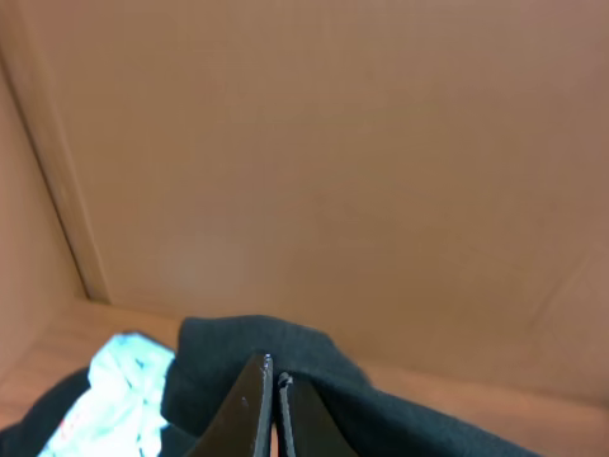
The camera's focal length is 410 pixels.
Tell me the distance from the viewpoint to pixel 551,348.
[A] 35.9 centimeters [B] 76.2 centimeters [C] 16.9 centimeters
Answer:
[B]
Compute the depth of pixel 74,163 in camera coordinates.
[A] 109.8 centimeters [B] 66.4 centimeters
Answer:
[B]
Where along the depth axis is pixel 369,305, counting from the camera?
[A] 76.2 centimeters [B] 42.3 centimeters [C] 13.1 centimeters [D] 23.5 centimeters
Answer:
[A]
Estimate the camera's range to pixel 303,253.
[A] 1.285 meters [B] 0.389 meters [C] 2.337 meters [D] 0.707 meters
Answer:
[D]
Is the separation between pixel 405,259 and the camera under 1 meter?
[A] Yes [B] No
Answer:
[A]
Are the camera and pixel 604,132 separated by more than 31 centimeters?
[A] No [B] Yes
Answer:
[B]
